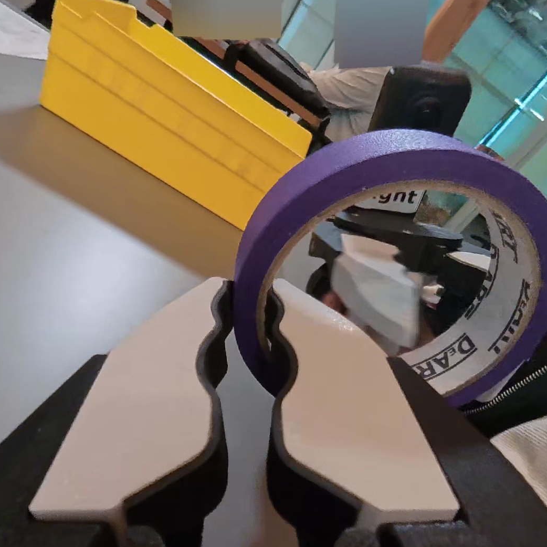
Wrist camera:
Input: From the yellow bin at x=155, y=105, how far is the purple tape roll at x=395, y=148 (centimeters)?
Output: Around 36.2 centimeters, point to point.
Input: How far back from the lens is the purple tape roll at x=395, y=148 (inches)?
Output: The depth is 4.2 inches.
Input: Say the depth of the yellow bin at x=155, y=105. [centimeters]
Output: Its depth is about 41.3 centimeters.
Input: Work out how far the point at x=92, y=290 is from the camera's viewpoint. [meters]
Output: 0.256 meters, roughly.
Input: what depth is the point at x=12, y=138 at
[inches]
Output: The depth is 13.6 inches.
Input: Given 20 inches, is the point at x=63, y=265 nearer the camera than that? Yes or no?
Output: yes
